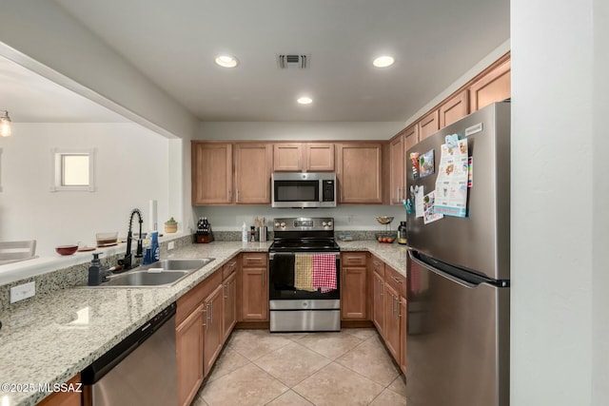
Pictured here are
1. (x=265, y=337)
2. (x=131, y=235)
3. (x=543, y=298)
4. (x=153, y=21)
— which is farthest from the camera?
(x=265, y=337)

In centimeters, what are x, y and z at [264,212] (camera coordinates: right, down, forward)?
(-56, 13, 360)

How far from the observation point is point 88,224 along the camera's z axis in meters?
3.70

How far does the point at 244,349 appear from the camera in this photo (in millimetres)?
2523

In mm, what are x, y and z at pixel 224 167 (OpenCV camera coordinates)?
(-1031, -452, 3328)

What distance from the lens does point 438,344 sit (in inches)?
49.4

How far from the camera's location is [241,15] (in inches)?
60.5

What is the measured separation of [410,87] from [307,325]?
2670 mm

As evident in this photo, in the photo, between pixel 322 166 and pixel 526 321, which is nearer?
pixel 526 321

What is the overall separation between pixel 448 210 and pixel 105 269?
6.83 ft

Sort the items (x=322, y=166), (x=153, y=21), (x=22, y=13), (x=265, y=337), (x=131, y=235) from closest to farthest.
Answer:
(x=22, y=13) → (x=153, y=21) → (x=131, y=235) → (x=265, y=337) → (x=322, y=166)

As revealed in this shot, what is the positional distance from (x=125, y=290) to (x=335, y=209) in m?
2.61

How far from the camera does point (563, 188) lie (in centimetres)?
66

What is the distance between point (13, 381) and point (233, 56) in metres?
2.05

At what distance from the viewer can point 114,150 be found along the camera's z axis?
12.0 feet

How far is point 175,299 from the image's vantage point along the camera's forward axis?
56.7 inches

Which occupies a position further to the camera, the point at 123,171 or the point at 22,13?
the point at 123,171

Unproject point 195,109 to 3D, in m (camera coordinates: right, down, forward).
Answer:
(-1.31, -1.12, 3.12)

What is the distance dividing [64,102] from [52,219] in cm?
178

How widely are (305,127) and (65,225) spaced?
3.70 metres

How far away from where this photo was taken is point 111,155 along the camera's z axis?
12.1 feet

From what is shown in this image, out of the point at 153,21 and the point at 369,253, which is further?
the point at 369,253

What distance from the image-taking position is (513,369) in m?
0.85
